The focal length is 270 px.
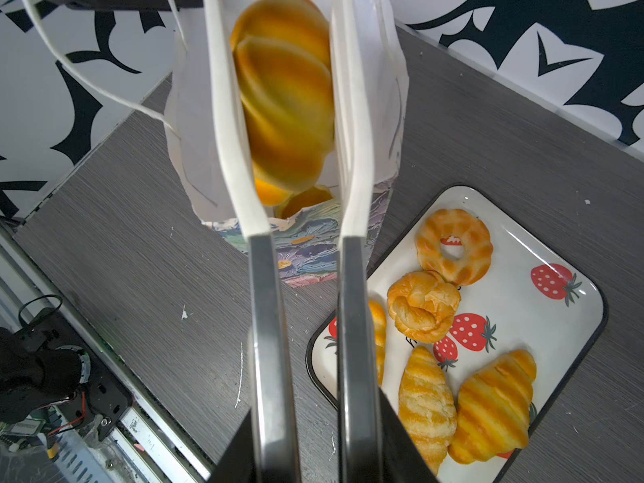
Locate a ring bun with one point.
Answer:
[452, 247]

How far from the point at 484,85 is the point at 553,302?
0.34 metres

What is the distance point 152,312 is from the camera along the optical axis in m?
0.41

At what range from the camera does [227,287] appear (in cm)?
40.9

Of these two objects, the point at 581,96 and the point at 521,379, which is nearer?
the point at 521,379

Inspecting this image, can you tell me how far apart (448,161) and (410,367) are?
0.978 ft

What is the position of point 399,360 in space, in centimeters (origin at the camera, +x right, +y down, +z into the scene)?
(10.5, 15.0, 36.4)

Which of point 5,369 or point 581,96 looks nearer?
point 5,369

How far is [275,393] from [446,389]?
335 mm

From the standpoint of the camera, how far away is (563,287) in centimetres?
37.2

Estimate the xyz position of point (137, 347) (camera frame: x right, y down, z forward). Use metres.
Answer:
(-0.270, 0.146, 0.397)

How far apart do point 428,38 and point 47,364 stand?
29.27 inches

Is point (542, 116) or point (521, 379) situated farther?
point (542, 116)

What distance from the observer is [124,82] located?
49.6 centimetres

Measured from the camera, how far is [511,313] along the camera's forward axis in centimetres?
36.9

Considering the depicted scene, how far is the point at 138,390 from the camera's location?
38.1 cm

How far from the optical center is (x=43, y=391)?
12.47 inches

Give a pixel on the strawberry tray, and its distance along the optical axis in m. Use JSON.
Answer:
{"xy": [537, 242], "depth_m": 0.388}

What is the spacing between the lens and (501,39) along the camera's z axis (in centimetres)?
43.4

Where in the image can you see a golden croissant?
(287, 105)
